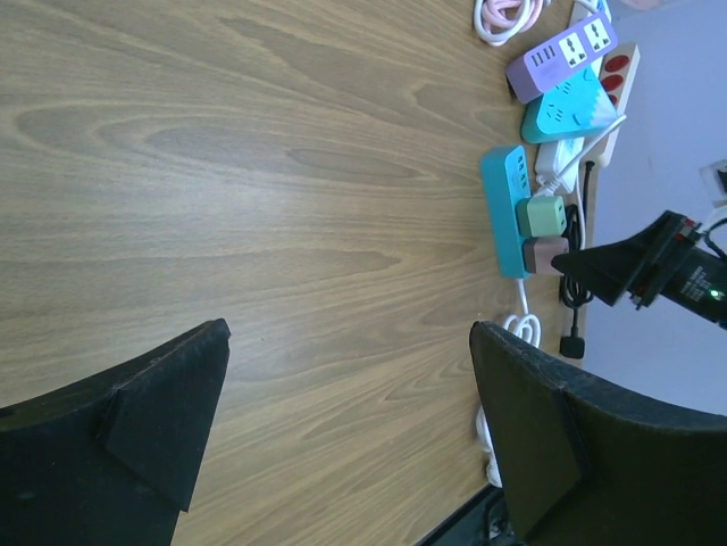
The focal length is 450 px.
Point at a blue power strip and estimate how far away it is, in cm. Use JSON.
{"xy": [503, 165], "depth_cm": 48.2}
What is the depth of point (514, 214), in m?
0.504
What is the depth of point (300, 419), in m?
0.344
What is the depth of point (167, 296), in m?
0.259
